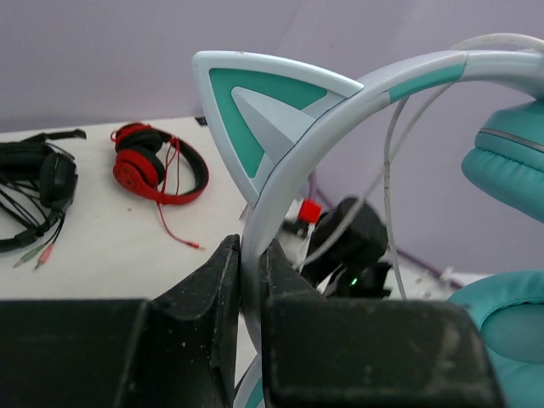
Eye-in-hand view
depth of the headband near [425, 75]: 4.0 in
depth of the red headphones near [157, 166]: 23.6 in
depth of the black headphones near [38, 191]: 20.8 in
depth of the point at [439, 208]: 27.2 in
depth of the point at [452, 35]: 23.4 in
